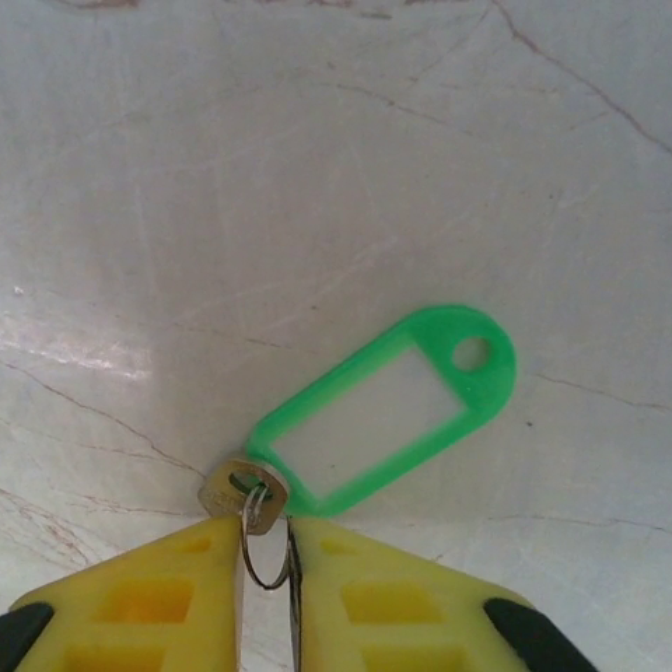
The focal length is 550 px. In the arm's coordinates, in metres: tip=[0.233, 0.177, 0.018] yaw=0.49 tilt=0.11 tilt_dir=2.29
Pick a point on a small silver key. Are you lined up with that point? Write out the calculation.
Small silver key: at (226, 490)
Where the gripper would land: (267, 519)
Offset right in the image ≈ -0.007 m
Offset up in the image ≈ 0.006 m
Image right, in the arm's axes = (cos(yaw), sin(yaw)) = (cos(0.49), sin(0.49)) = (0.882, 0.471)
Image up, in the arm's axes = (-sin(yaw), cos(yaw)) = (-0.471, 0.882)
Move = offset right × image right + offset up × image up = -0.007 × (0.882, 0.471) + 0.006 × (-0.471, 0.882) = (-0.009, 0.002) m
Target = tip + move = (0.233, 0.177) + (-0.009, 0.002) = (0.224, 0.179) m
Distance to move = √((-0.009)² + 0.002²) = 0.009 m
Lined up (within 0.02 m)? 0.009 < 0.02, so yes
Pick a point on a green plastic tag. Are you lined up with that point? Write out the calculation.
Green plastic tag: at (427, 336)
Where the gripper would land: (267, 519)
Offset right in the image ≈ 0.026 m
Offset up in the image ≈ 0.035 m
Image right, in the arm's axes = (cos(yaw), sin(yaw)) = (cos(0.49), sin(0.49)) = (0.882, 0.471)
Image up, in the arm's axes = (-sin(yaw), cos(yaw)) = (-0.471, 0.882)
Move = offset right × image right + offset up × image up = 0.026 × (0.882, 0.471) + 0.035 × (-0.471, 0.882) = (0.006, 0.043) m
Target = tip + move = (0.233, 0.177) + (0.006, 0.043) = (0.239, 0.220) m
Distance to move = √(0.006² + 0.043²) = 0.043 m
Lined up (within 0.02 m)? 0.043 ≥ 0.02, so no
